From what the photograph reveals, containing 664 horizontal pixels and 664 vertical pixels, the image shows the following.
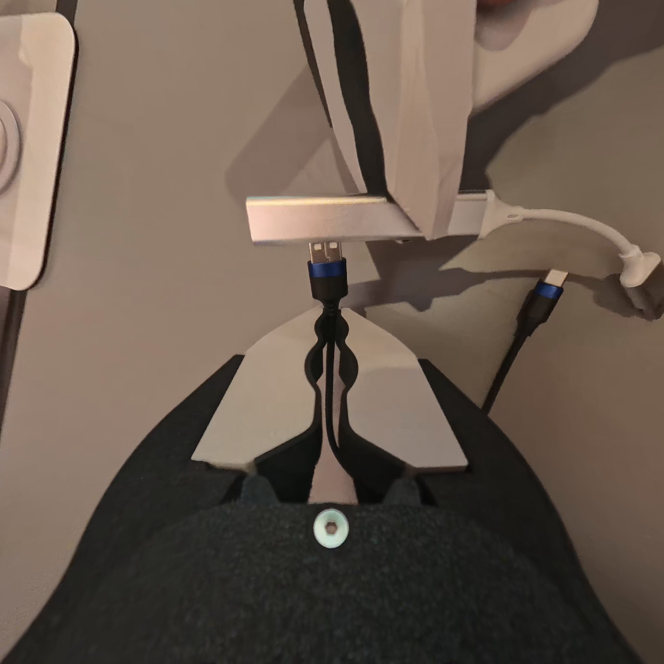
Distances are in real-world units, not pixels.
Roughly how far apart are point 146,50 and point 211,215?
0.138 m

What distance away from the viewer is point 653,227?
13.2 cm

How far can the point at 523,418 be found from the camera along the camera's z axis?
0.487ft

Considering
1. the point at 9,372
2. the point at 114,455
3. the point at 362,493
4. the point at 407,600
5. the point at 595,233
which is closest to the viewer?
the point at 407,600

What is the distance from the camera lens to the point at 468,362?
156 mm

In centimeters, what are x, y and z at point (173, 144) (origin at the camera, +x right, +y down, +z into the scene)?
(-11.4, -13.5, 20.7)

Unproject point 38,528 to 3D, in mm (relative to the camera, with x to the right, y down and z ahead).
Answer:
(-256, 172, 250)

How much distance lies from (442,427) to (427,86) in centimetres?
8.1

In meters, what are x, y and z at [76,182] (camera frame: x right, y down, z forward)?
(-0.207, -0.121, 0.234)

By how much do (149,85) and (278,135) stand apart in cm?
11.8

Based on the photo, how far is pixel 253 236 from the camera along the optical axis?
0.103m

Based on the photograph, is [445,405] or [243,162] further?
[243,162]

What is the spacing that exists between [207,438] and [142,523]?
0.063 ft

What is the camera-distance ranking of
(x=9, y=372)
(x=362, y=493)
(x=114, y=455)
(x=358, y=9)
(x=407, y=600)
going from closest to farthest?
(x=407, y=600) → (x=358, y=9) → (x=362, y=493) → (x=114, y=455) → (x=9, y=372)

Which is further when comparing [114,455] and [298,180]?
[114,455]

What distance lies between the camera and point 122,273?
222 mm

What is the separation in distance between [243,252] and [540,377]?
19.0cm

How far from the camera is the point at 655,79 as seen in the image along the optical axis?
132 mm

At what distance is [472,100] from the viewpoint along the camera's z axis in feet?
0.240

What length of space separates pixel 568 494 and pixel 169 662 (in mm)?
182

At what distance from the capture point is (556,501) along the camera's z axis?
0.144 m

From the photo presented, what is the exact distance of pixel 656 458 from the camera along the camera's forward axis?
0.436 feet

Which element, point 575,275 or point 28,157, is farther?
point 28,157
